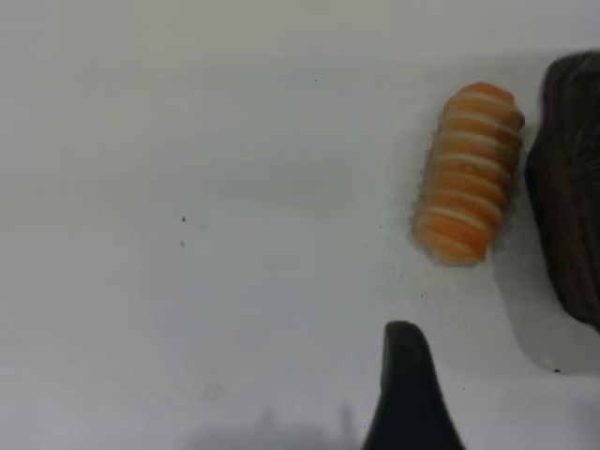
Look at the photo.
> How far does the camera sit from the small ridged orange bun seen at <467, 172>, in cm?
It's 41.6 cm away.
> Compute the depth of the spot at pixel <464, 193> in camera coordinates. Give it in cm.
It's roughly 41.1 cm from the lens.
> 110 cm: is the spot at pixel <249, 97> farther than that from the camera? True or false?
False.
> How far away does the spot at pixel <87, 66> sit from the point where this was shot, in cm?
Estimated at 49.2 cm.
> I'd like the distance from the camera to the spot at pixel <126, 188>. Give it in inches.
Around 17.9 in.
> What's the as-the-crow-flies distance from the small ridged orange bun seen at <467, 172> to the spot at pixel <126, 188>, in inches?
Around 10.3 in, point to point.
